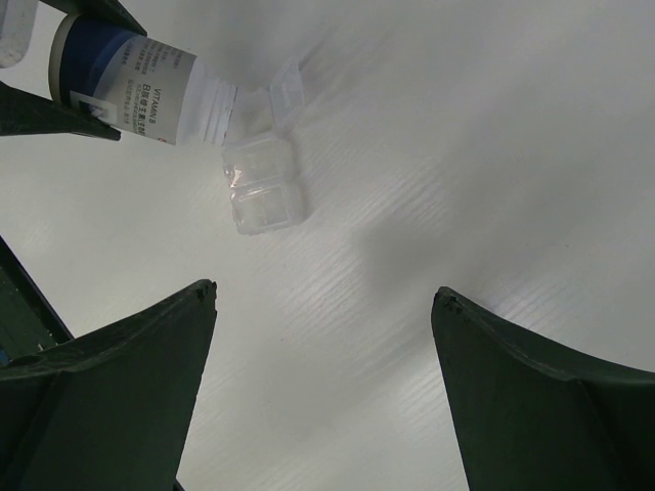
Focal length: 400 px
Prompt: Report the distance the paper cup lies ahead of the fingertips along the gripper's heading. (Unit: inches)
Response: There isn't a paper cup in this view.

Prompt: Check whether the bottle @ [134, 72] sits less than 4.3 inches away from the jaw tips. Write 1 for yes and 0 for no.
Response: 0

